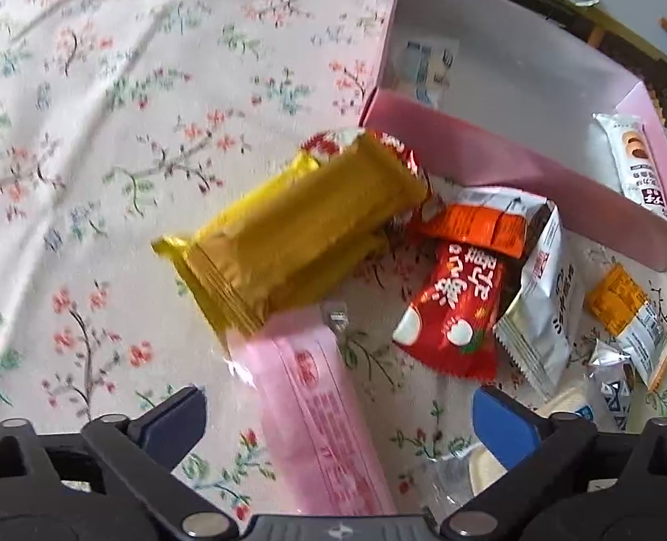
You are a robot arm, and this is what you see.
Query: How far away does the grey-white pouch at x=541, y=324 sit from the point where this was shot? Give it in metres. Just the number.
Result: 0.192
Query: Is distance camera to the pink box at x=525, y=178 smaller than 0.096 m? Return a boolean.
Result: false
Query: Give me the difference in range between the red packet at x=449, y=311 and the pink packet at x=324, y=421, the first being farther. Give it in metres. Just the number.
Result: 0.037
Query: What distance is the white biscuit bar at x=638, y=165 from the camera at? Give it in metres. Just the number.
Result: 0.287
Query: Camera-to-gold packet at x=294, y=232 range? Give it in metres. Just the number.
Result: 0.179
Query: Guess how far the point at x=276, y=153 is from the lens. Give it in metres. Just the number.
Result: 0.236
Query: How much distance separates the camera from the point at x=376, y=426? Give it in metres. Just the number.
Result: 0.181
